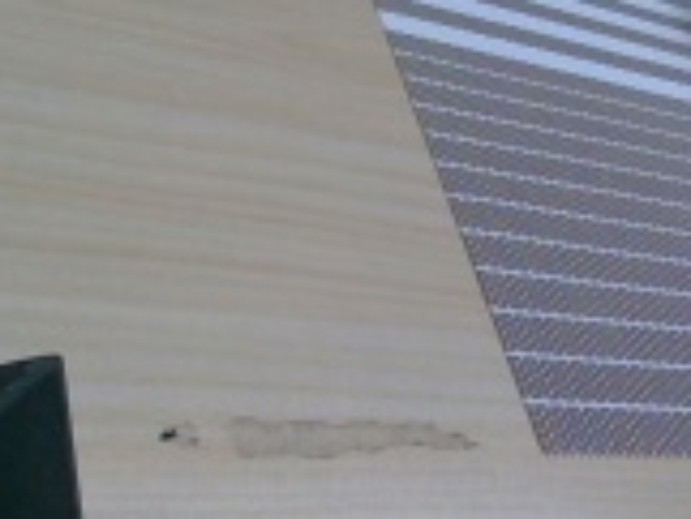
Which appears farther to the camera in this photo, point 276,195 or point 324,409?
point 276,195

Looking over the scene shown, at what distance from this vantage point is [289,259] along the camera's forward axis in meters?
0.20

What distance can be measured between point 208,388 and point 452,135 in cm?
11.7

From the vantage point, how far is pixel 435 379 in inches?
7.19

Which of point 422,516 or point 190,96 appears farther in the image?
point 190,96

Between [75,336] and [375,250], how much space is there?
0.07 metres

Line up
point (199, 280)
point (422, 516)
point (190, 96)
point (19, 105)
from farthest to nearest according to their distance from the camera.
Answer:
point (190, 96)
point (19, 105)
point (199, 280)
point (422, 516)

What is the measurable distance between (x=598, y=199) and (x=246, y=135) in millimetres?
98

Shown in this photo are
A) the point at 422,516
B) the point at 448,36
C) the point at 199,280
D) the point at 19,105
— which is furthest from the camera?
the point at 448,36

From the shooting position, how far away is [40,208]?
186mm

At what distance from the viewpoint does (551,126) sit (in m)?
0.27

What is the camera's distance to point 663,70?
33.1cm

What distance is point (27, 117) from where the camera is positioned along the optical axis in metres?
0.20

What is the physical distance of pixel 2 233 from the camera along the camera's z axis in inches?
6.99

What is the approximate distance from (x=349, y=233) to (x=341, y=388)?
4.5cm

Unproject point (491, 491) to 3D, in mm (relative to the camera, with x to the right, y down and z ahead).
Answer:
(27, 42, 166)

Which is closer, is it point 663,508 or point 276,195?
point 663,508

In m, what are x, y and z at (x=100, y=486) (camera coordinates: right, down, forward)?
(-0.037, 0.035, 0.145)

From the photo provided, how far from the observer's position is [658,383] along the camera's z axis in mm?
203

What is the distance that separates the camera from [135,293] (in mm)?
177

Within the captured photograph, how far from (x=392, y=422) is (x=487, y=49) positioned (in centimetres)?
16.3

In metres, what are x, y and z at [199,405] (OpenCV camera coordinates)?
(-0.025, 0.025, 0.162)
